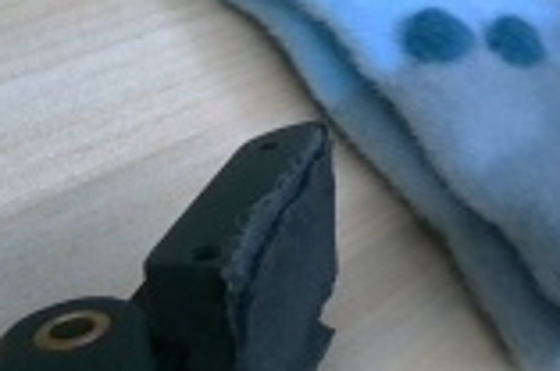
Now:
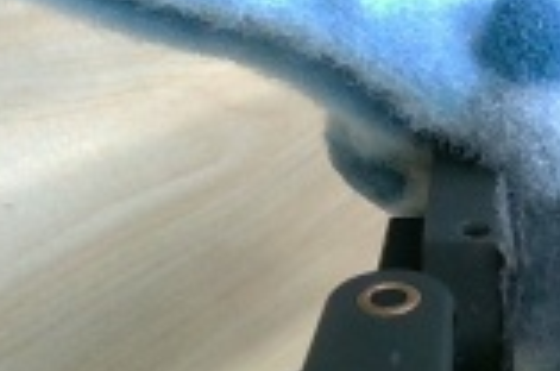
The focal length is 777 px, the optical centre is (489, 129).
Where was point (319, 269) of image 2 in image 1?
hidden
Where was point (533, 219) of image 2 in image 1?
moved
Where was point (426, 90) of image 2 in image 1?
moved
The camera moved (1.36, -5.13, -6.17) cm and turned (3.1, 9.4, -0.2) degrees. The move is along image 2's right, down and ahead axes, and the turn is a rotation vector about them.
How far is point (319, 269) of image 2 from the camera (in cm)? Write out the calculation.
Match in image 1: hidden, so can't triangulate
Estimated depth ≈ 23.9 cm
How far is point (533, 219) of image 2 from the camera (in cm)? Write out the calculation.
Match in image 1: it moved, so can't triangulate
Estimated depth ≈ 8.8 cm
